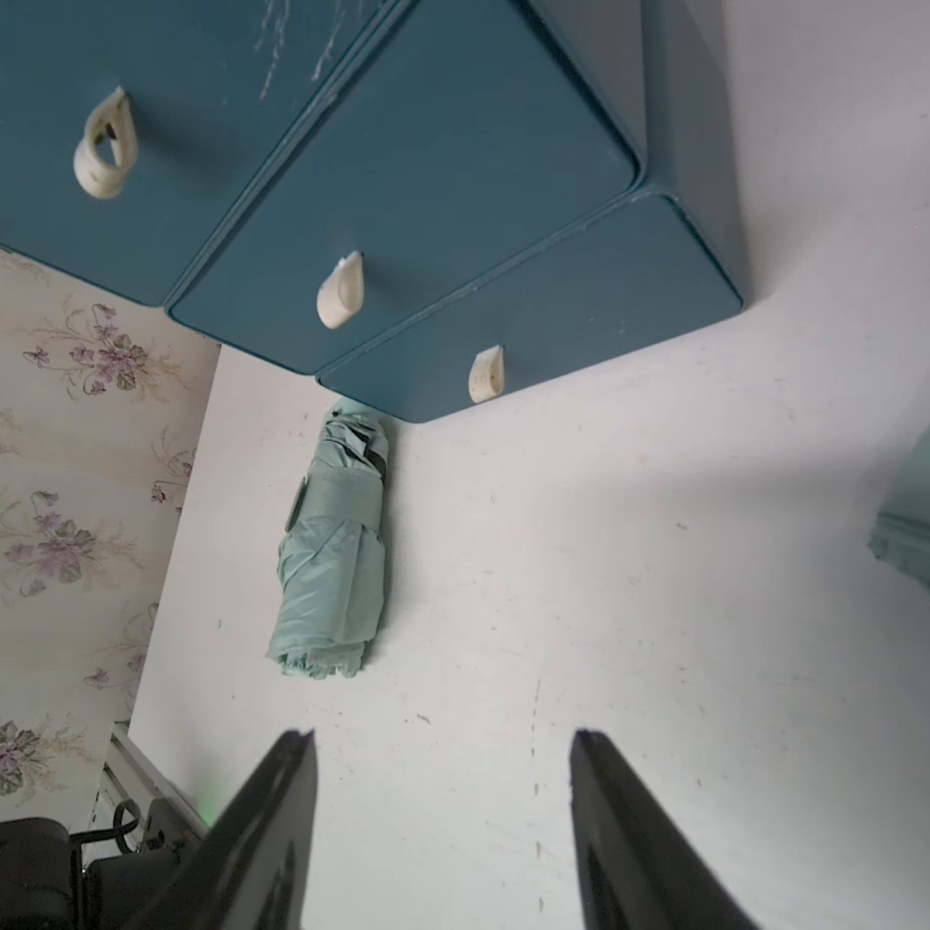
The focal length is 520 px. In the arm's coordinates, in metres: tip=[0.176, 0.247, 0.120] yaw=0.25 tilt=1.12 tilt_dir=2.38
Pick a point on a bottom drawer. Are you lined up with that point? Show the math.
Bottom drawer: pixel (625, 285)
Where the gripper would land if it went straight down: (696, 738)
Gap right in the image ≈ 0.018 m (as if seen from straight overhead; perspective puts the point's pixel left of the landing spot)
Gap up in the image ≈ 0.132 m
Image right, in the arm's axes = (cos(yaw), sin(yaw)) = (cos(0.25), sin(0.25)) = (0.969, 0.247)
Image up, in the arm's axes = (-sin(yaw), cos(yaw)) = (-0.247, 0.969)
Move = gap right × image right + gap up × image up = 0.018 × (0.969, 0.247) + 0.132 × (-0.247, 0.969) = (-0.015, 0.132) m
Target = tip + move = (0.176, 0.247) + (-0.015, 0.132) = (0.161, 0.379) m
Length of the move = √((-0.015)² + 0.132²) = 0.133 m
Lined up (within 0.02 m)? 0.133 ≥ 0.02, so no
